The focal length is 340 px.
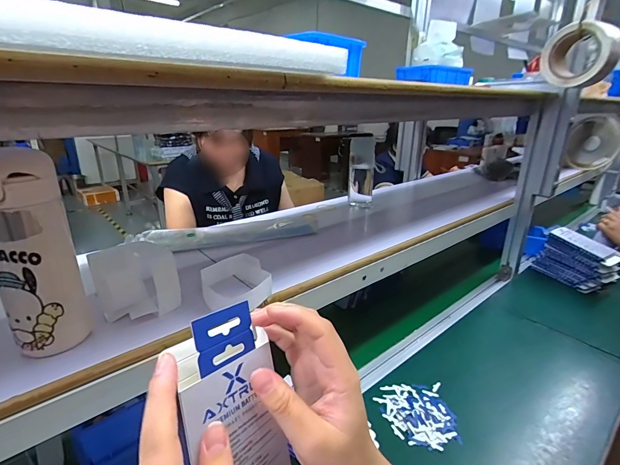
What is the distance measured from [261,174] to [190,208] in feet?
0.899

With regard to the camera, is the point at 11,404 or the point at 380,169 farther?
the point at 380,169

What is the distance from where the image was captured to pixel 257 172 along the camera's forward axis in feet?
3.921

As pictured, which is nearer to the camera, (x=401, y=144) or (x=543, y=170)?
(x=543, y=170)

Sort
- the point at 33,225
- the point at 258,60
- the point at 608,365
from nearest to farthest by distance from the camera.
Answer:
the point at 258,60 → the point at 33,225 → the point at 608,365

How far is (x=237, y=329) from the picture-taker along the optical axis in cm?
23.4

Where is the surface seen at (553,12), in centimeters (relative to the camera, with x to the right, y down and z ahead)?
(125.7, -113.7, 179.0)

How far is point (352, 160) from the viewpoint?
32.90 inches

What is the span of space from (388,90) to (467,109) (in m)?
0.615

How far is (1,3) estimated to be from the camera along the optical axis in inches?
6.30

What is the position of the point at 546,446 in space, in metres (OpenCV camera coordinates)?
(0.347, 0.313, 0.510)

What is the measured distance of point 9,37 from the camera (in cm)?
16.6

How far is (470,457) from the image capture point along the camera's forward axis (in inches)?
19.53

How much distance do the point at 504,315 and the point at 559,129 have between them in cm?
46.3

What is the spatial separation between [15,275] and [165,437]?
0.233 metres

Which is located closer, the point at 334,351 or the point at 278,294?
the point at 334,351

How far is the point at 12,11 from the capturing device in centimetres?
16.4

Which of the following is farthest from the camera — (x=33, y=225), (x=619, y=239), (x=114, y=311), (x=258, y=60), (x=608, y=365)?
(x=619, y=239)

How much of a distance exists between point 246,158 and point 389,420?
2.948 ft

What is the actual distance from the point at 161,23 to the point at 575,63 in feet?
3.126

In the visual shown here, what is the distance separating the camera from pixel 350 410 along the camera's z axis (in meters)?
0.231

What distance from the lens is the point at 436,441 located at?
511 millimetres

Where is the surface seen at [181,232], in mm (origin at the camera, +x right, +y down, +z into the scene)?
(-228, 0, 604)
